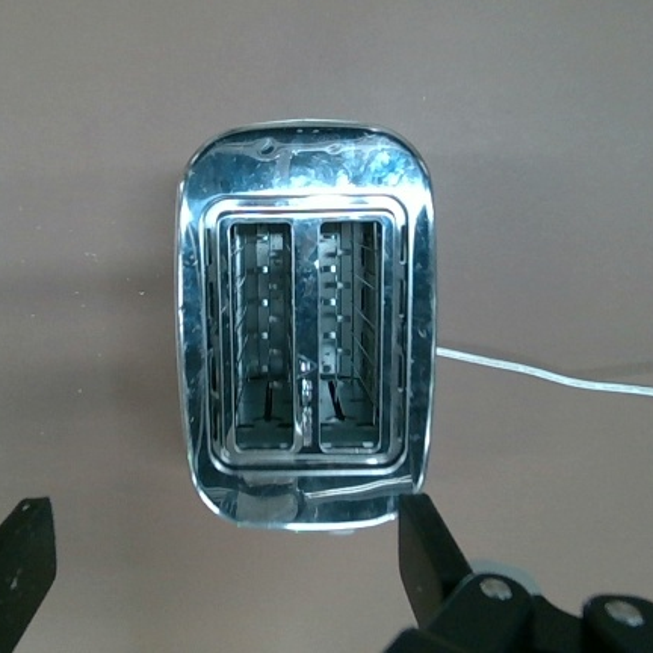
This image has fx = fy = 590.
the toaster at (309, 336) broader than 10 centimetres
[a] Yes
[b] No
[a] Yes
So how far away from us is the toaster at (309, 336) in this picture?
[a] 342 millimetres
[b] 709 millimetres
[a] 342 millimetres
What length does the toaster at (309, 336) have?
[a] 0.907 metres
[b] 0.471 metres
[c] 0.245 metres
[c] 0.245 metres
